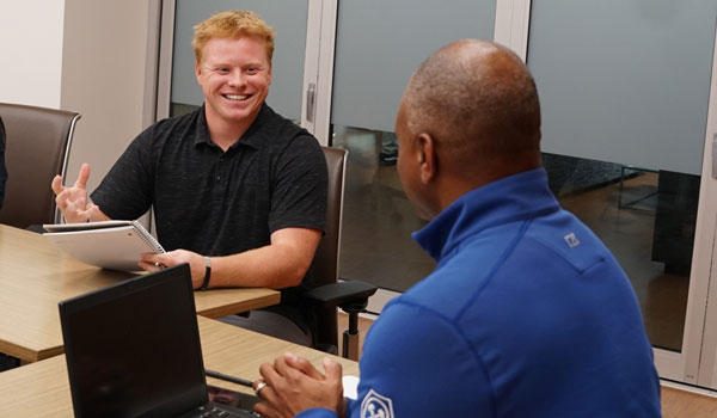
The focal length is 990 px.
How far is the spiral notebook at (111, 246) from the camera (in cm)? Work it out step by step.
Endpoints: (56, 245), (161, 245)
Real size ≈ 23.0 cm
Apparent size = 161 - 56 = 105 px
Distance = focal length · real size / apparent size = 990 · 23.0 / 105 = 216.9 cm
